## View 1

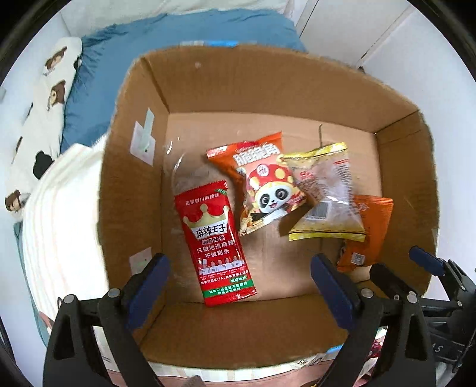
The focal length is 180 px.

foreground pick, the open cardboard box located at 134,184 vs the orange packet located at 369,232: The open cardboard box
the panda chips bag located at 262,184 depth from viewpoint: 173mm
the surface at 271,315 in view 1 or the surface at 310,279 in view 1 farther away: The surface at 310,279 in view 1
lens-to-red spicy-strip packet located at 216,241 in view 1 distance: 188mm
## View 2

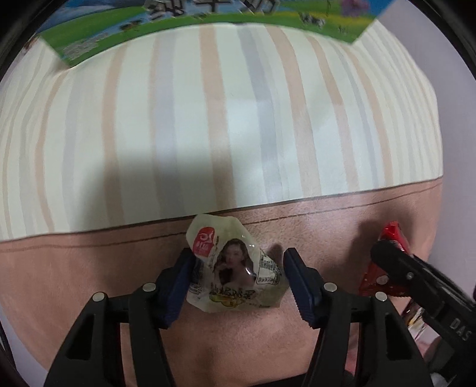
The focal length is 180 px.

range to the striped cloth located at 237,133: 115mm
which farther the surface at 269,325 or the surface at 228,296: The surface at 269,325
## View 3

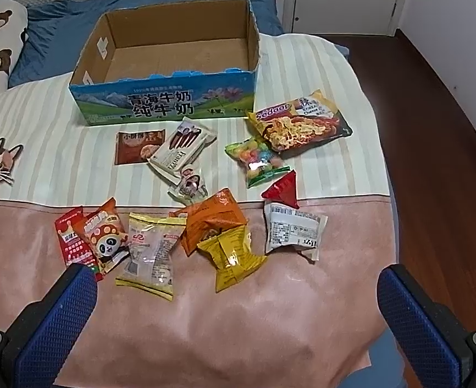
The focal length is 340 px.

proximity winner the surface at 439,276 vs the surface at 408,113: The surface at 439,276
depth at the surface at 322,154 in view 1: 194mm
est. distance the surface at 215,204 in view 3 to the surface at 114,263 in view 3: 185mm
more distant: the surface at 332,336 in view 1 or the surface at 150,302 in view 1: The surface at 332,336 in view 1
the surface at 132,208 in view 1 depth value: 132mm
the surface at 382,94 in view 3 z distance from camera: 1795mm
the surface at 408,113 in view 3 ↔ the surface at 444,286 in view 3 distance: 983mm
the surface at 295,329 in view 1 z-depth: 137mm
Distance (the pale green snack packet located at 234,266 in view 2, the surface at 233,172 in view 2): 57mm
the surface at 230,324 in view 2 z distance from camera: 120mm
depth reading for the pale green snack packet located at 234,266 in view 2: 101mm
